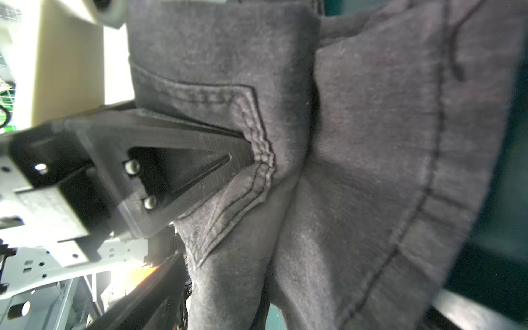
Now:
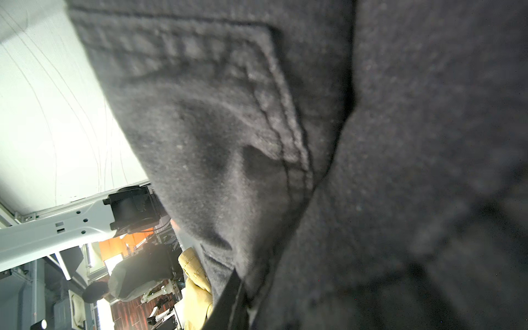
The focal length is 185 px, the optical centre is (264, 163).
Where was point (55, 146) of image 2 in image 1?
hidden
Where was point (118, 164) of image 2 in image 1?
hidden
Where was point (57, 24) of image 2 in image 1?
hidden
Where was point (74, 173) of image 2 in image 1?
hidden
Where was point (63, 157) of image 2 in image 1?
hidden
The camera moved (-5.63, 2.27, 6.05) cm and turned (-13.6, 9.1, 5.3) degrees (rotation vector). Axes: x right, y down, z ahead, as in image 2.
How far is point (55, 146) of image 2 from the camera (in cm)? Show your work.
In image 1: hidden, so can't triangulate
Estimated depth ≈ 51.7 cm
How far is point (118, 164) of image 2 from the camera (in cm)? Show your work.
In image 1: hidden, so can't triangulate
Estimated depth ≈ 66.9 cm
